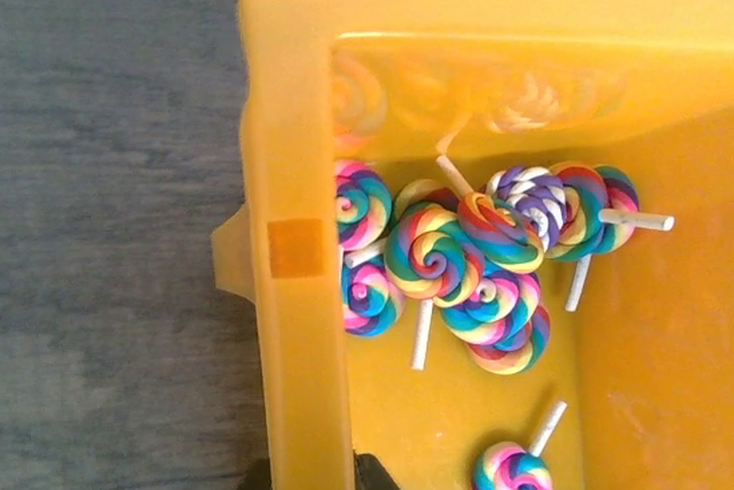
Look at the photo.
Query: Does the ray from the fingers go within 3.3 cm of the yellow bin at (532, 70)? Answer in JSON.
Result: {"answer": false}
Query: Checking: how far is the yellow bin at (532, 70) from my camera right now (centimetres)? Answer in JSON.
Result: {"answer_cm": 9.2}
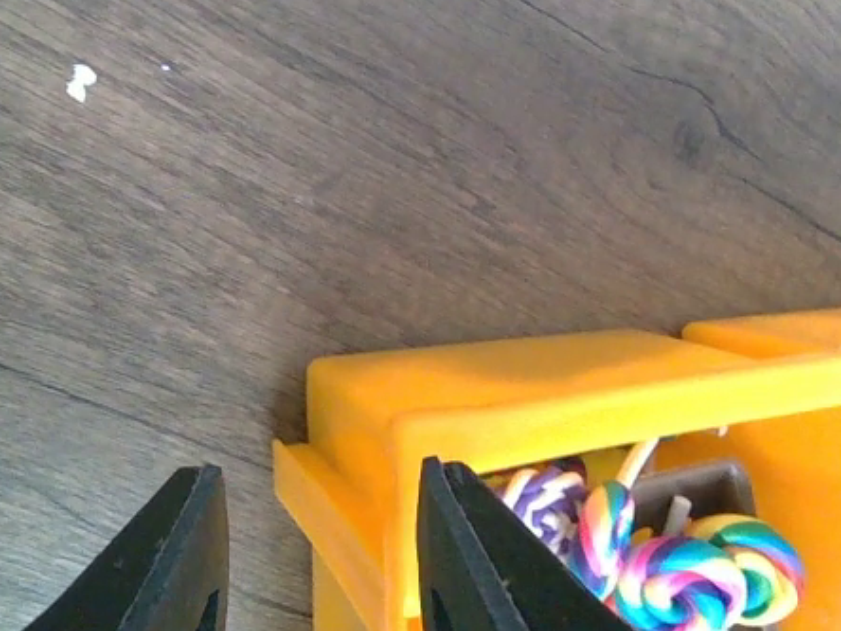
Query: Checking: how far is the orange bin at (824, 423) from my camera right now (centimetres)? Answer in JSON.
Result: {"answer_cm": 18.2}
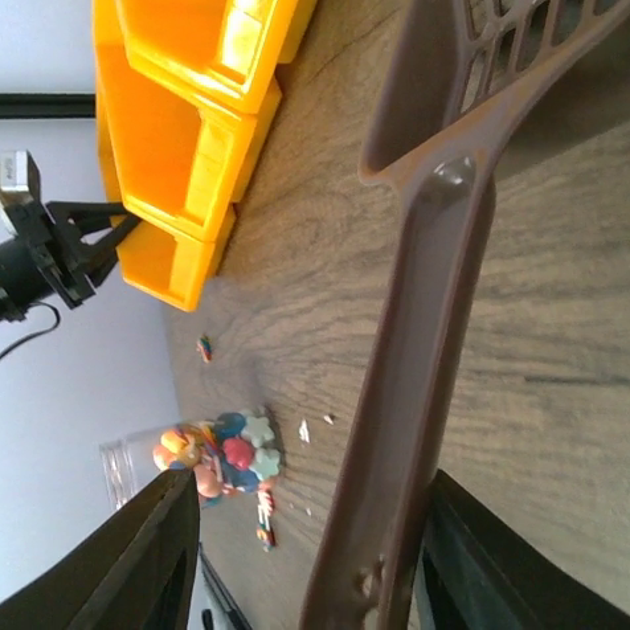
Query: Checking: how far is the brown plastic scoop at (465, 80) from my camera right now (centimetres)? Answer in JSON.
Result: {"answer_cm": 14.7}
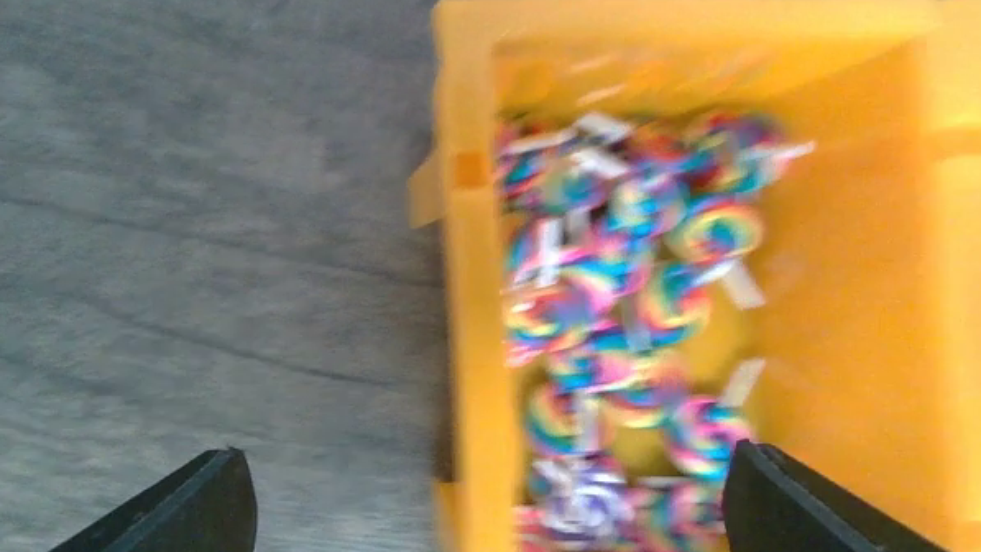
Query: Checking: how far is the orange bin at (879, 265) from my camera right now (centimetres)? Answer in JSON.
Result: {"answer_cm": 16.0}
